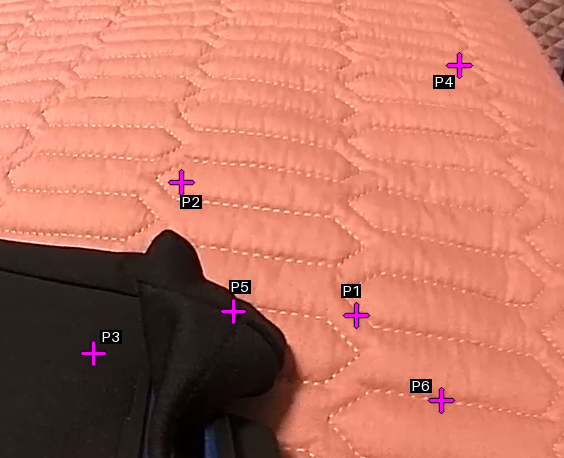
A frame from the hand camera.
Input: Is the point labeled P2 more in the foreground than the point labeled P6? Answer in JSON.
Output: {"answer": false}
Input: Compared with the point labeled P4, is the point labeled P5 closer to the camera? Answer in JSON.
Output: {"answer": true}
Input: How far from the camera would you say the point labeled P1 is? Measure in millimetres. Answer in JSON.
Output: {"answer_mm": 155}
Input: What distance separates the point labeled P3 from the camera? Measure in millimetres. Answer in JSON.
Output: {"answer_mm": 131}
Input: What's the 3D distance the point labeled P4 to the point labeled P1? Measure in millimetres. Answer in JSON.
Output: {"answer_mm": 171}
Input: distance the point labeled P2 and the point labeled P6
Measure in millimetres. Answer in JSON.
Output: {"answer_mm": 124}
